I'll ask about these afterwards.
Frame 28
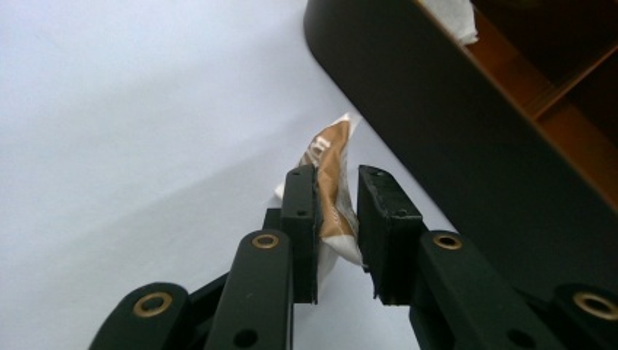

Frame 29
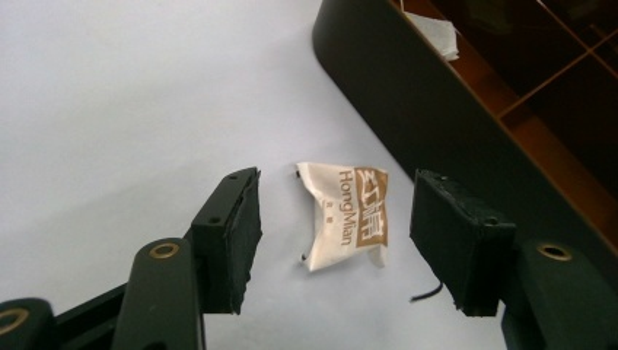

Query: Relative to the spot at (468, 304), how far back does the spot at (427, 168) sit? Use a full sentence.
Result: The front-to-back separation from the spot at (468, 304) back to the spot at (427, 168) is 0.09 m.
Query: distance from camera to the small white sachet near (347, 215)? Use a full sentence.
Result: From the lens, the small white sachet near (347, 215) is about 0.15 m away.
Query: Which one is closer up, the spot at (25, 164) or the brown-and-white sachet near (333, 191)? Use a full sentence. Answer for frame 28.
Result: Weighing the spot at (25, 164) against the brown-and-white sachet near (333, 191) for camera distance, the nearer is the brown-and-white sachet near (333, 191).
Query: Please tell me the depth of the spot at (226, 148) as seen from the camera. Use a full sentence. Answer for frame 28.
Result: Seen from the camera, the spot at (226, 148) lies at a depth of 0.14 m.
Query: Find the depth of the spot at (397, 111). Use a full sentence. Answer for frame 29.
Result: From where the picture was taken, the spot at (397, 111) is about 0.16 m away.
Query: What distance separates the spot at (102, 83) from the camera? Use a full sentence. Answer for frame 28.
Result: The spot at (102, 83) is at a depth of 0.14 m.
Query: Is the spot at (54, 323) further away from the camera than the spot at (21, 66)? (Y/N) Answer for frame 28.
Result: N
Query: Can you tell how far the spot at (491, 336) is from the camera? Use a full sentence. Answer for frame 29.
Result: The range from the camera to the spot at (491, 336) is 0.15 m.
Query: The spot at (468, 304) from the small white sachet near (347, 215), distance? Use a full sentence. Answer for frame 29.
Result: The 3D distance between the spot at (468, 304) and the small white sachet near (347, 215) comes to 0.08 m.
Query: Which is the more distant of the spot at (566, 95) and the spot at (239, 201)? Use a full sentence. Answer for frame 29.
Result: Of the spot at (566, 95) and the spot at (239, 201), the one sitting further away is the spot at (566, 95).
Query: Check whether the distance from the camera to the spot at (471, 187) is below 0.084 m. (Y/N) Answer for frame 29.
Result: N
